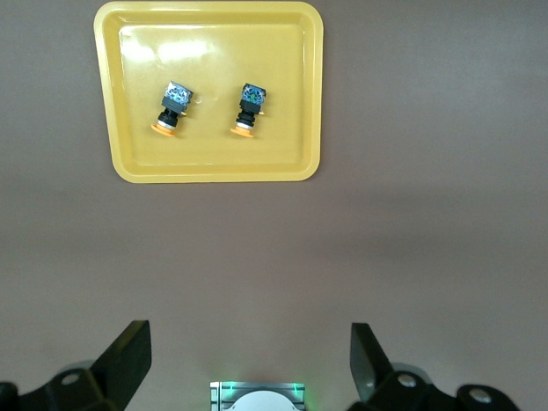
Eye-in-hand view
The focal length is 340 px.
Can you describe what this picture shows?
Two small figures with blue, black and orange parts lie in a shiny tray on a grey surface, with dark gripper parts visible along the bottom edge.
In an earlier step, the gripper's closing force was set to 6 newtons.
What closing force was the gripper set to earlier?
The gripper's closing force was set to 6 newtons.
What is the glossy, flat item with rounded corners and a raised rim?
A tray.
Okay, how far behind the tray at pixel (x=126, y=161) does point (x=415, y=287) sit?
About 9.4cm
what depth is point (x=525, y=40) at
About 53.4cm
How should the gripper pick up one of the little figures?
Gently, by its middle.
